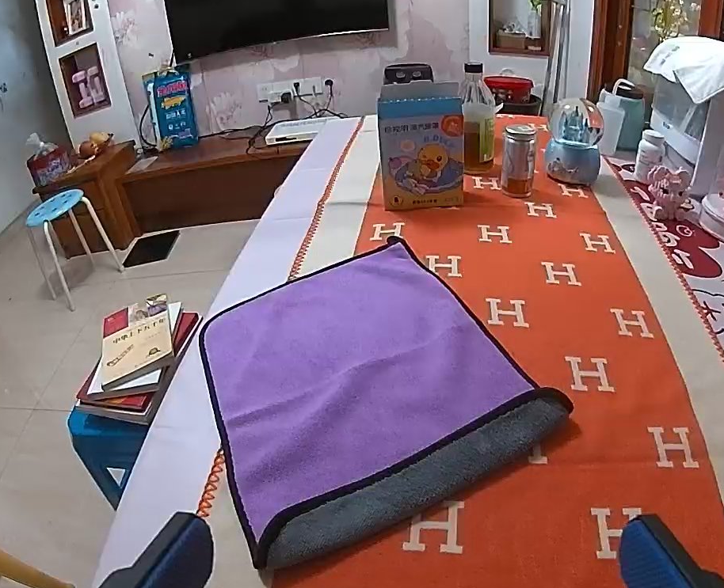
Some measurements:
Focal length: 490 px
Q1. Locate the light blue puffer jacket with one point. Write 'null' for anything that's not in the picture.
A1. null

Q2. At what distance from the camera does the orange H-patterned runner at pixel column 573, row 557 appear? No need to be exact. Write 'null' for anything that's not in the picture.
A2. 30 cm

